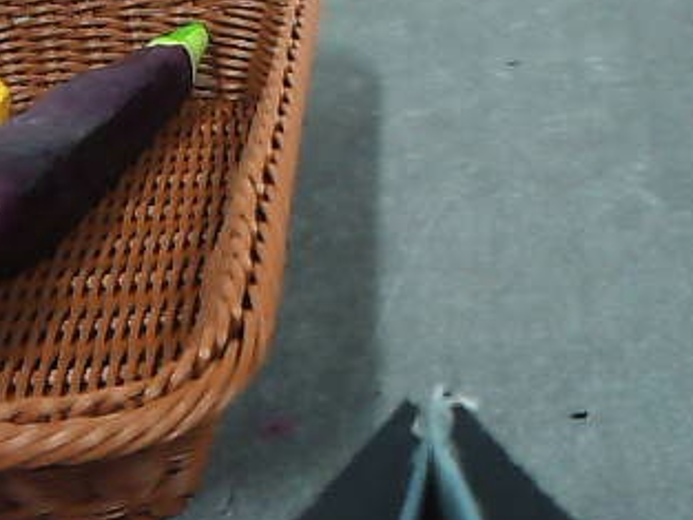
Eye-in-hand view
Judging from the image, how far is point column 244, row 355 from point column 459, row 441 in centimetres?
12.6 cm.
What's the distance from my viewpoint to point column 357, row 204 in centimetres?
39.4 cm.
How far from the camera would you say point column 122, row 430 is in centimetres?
21.6 cm.
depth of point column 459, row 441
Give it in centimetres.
11.3 cm.
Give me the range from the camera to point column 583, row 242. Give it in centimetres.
35.9 cm.
